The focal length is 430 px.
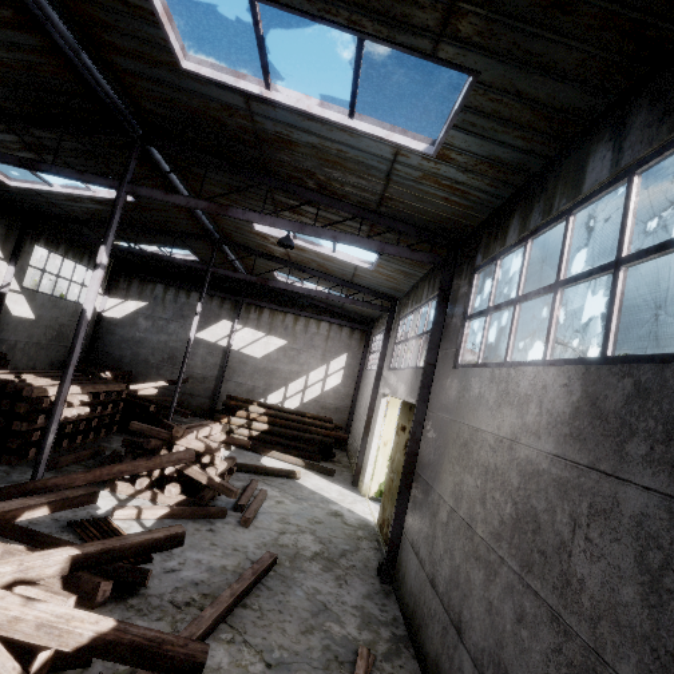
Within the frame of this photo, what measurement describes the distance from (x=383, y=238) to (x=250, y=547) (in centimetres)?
831

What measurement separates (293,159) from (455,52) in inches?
181

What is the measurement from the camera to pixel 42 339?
20739mm

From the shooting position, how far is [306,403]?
25414 millimetres

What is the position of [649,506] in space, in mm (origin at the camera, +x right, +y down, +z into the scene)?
(2297, 1241, 3197)

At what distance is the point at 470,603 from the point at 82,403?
519 inches

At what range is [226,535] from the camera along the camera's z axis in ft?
33.0

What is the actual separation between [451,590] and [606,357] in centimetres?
422

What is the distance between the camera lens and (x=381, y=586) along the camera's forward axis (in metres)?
9.33

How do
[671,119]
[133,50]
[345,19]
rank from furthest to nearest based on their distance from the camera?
[133,50] > [345,19] > [671,119]

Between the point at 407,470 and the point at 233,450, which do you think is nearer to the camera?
the point at 407,470

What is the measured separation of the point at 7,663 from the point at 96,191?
14492mm

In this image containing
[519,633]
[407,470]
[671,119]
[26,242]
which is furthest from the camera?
[26,242]

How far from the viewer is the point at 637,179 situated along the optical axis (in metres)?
4.28

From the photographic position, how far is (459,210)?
341 inches

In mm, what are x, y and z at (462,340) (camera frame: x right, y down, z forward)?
(2497, 58, 8577)

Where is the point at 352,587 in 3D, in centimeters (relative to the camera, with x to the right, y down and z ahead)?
(31, 515, 897)

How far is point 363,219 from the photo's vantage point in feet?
33.1

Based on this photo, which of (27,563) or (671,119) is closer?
(671,119)

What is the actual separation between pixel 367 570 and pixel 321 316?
17.2m

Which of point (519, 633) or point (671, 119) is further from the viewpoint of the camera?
point (519, 633)

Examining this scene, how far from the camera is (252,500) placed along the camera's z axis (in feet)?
42.2

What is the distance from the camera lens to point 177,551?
28.7 feet
